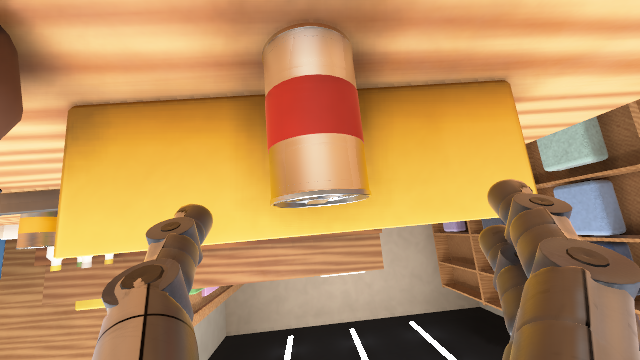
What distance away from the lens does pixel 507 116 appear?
219mm

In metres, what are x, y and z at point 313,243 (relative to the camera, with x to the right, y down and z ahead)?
(-0.036, 0.357, 1.435)

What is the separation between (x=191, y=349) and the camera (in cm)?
6.1

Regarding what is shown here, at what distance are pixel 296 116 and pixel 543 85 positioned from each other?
0.854 feet

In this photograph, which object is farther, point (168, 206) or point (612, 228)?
point (612, 228)

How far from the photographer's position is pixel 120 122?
0.202m

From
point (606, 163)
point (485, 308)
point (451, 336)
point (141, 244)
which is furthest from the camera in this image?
point (485, 308)

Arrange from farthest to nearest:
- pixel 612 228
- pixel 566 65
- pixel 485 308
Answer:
pixel 485 308
pixel 612 228
pixel 566 65

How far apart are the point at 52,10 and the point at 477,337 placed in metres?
6.135

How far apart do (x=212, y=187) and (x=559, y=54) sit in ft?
0.946

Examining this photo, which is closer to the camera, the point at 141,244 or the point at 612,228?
the point at 141,244

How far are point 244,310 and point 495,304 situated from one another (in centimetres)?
497.7

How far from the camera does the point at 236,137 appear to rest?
0.204 meters

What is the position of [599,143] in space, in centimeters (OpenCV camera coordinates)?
(268.0, -35.0, 245.0)

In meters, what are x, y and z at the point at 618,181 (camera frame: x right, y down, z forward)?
(2.869, 0.014, 2.456)

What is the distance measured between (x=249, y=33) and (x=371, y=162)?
0.123m

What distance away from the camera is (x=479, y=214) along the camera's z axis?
0.201m

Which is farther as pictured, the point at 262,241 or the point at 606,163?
the point at 606,163

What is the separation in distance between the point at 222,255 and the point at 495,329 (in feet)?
18.842

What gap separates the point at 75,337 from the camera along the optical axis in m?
1.602

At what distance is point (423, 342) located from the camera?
15.152 feet

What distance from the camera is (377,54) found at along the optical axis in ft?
0.588

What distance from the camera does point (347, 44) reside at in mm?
159
